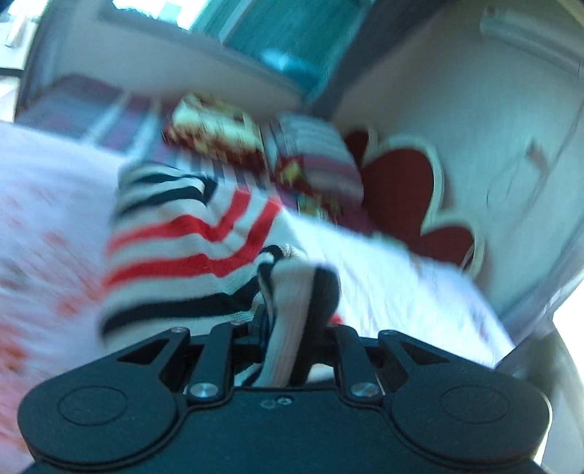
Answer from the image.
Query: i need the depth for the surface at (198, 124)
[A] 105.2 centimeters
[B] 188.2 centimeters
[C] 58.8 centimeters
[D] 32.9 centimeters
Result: A
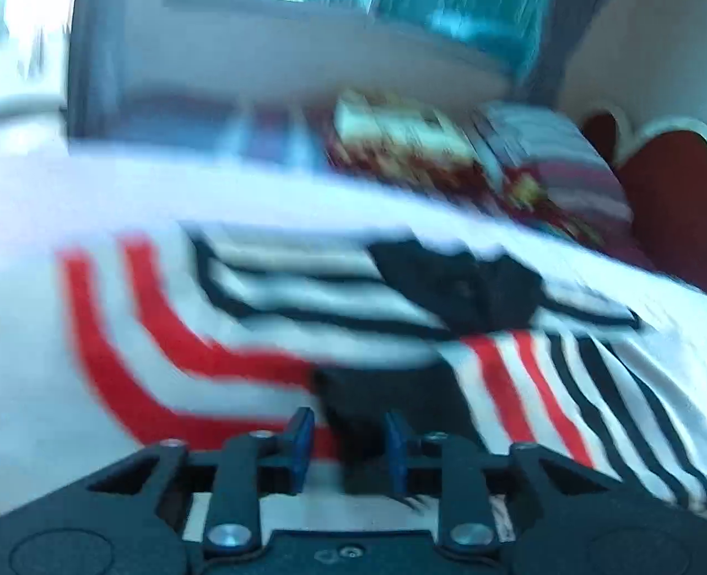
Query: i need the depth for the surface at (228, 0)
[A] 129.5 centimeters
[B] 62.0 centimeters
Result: A
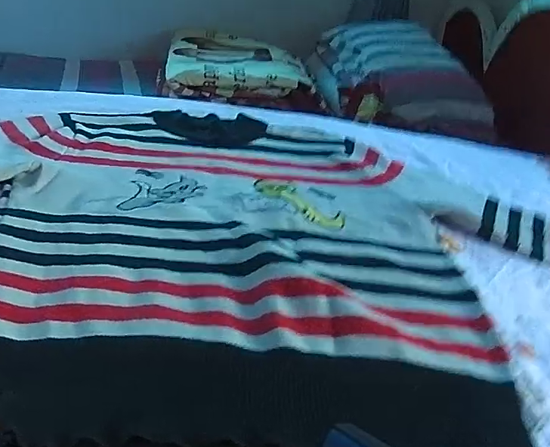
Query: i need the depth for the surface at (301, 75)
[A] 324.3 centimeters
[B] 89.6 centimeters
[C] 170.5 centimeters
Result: C
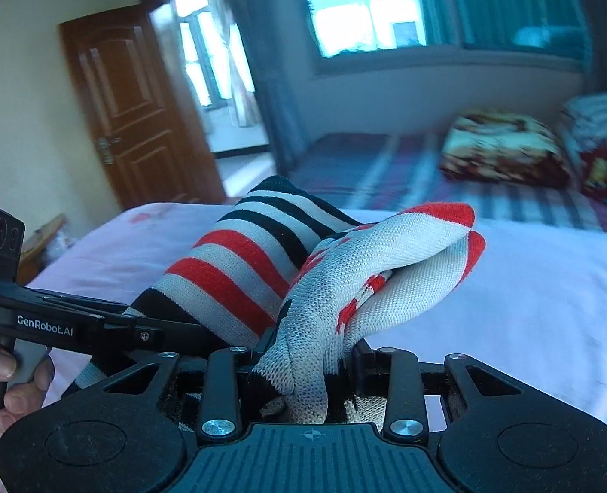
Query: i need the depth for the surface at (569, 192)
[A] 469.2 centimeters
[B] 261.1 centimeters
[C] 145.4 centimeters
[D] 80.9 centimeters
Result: D
